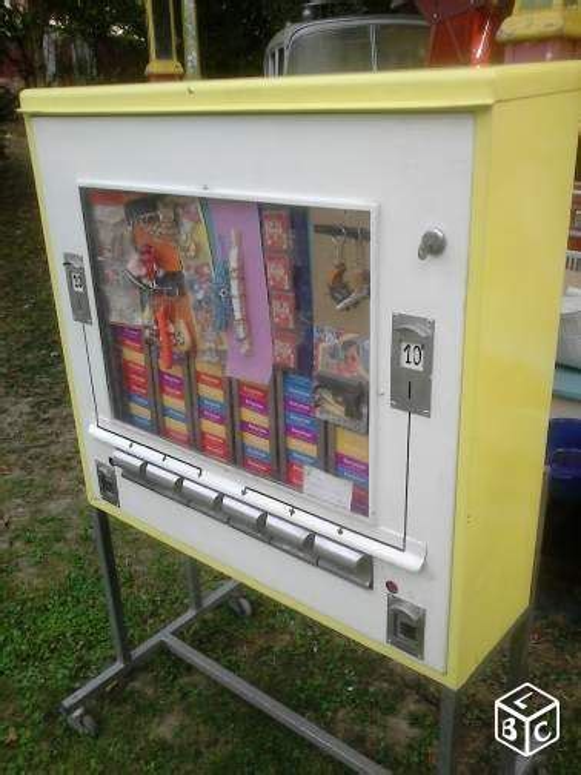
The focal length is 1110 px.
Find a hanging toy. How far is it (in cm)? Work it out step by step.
Position in the image: (239, 294)
Endpoints: (232, 229), (243, 354)
Span in the image = sqrt((243 - 232)^2 + (354 - 229)^2) = 125 px
True span: about 18.8 cm
Depth = focal length * true span / span in the image = 1110 * 18.8 / 125 = 166.9 cm
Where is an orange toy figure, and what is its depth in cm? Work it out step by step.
Position in the image: (162, 276)
Endpoints: (146, 199), (171, 366)
Span in the image = sqrt((171 - 146)^2 + (366 - 199)^2) = 169 px
True span: about 27.2 cm
Depth = focal length * true span / span in the image = 1110 * 27.2 / 169 = 178.7 cm
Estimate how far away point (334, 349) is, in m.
1.620
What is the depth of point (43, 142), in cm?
180.7
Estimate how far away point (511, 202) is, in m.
1.410
